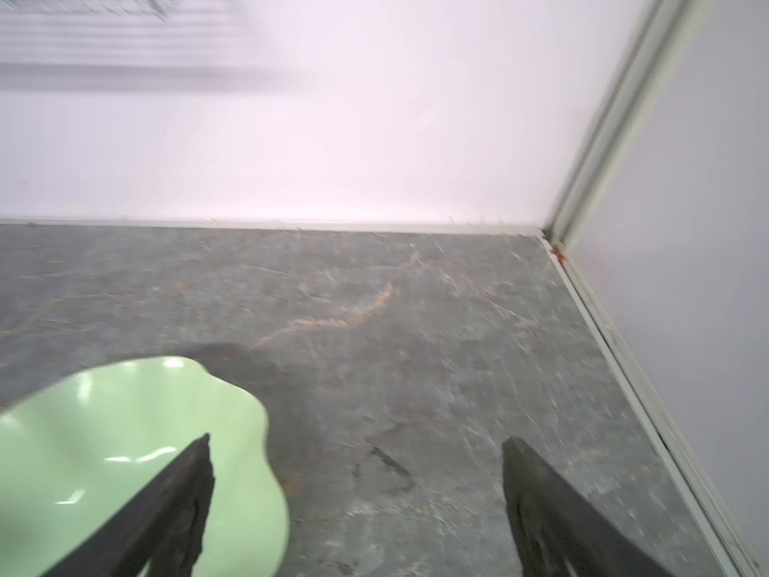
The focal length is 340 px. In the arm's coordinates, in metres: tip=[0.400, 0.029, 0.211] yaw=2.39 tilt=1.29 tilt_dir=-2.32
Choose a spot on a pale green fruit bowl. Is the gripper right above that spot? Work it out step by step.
Pale green fruit bowl: at (29, 488)
Going straight down, the gripper lands at: (355, 574)
Error right in the picture ≈ -0.229 m
Error up in the picture ≈ 0.042 m
Picture right, in the arm's axes = (cos(yaw), sin(yaw)) = (cos(2.39), sin(2.39)) = (-0.731, 0.683)
Picture up, in the arm's axes = (-sin(yaw), cos(yaw)) = (-0.683, -0.731)
Move = error right × picture right + error up × picture up = -0.229 × (-0.731, 0.683) + 0.042 × (-0.683, -0.731) = (0.139, -0.187) m
New position = tip + move = (0.400, 0.029) + (0.139, -0.187) = (0.539, -0.158) m
Distance to move = √(0.139² + (-0.187)²) = 0.233 m
Lined up (within 0.02 m)? 0.233 ≥ 0.02, so no
